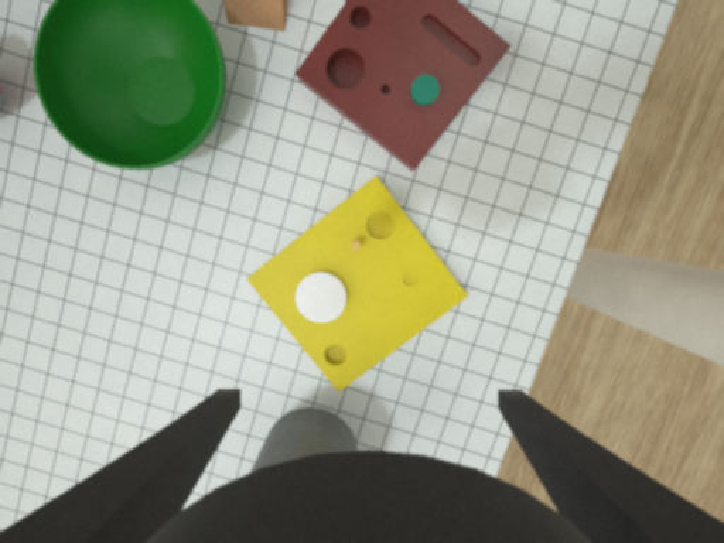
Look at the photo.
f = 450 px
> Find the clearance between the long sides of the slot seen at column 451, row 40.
1.0 cm
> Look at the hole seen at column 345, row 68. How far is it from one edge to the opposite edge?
2.6 cm
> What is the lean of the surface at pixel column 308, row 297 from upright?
90 degrees
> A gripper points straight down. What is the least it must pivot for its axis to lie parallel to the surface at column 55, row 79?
18 degrees
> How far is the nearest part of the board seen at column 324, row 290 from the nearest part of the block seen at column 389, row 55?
1.8 cm
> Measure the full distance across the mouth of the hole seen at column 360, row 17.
1.4 cm
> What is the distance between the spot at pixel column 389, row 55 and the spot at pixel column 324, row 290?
16.4 cm
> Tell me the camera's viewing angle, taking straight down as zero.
8 degrees
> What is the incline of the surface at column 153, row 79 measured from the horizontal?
0 degrees
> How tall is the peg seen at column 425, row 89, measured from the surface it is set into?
0.6 cm
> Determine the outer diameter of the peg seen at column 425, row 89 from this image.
1.8 cm
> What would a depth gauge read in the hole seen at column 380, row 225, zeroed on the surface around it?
0.5 cm
